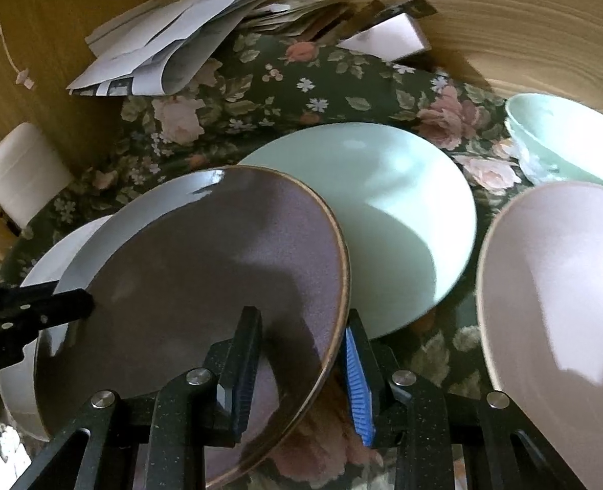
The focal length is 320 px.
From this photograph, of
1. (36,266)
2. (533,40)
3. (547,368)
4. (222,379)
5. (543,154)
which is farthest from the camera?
(36,266)

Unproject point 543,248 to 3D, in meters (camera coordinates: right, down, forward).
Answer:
(0.124, 0.002, 0.127)

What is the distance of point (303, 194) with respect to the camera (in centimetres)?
15.1

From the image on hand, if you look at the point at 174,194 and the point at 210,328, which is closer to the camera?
the point at 210,328

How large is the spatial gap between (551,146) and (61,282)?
0.41m

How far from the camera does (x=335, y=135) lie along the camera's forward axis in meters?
0.25

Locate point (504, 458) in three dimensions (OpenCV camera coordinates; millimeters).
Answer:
(44, 46, 46)

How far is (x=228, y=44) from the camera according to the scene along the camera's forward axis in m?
0.20

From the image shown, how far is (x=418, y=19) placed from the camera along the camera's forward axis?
0.745 feet

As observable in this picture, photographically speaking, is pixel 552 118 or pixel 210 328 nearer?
pixel 210 328

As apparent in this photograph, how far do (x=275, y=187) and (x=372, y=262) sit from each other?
0.07m

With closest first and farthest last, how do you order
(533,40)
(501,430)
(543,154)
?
(501,430) < (543,154) < (533,40)

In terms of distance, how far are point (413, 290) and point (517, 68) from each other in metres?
0.25

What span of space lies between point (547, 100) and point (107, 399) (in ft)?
1.13

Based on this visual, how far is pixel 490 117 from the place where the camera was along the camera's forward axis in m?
0.22

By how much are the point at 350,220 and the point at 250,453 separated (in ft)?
0.51

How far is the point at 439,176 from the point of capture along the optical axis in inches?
7.75

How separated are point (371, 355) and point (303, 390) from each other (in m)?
0.03

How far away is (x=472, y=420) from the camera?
0.207ft

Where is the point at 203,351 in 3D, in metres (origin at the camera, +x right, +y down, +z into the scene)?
(-0.044, 0.048, 0.132)

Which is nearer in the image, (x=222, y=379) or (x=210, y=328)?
(x=222, y=379)

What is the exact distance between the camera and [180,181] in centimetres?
19.3

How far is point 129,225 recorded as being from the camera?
0.20 metres
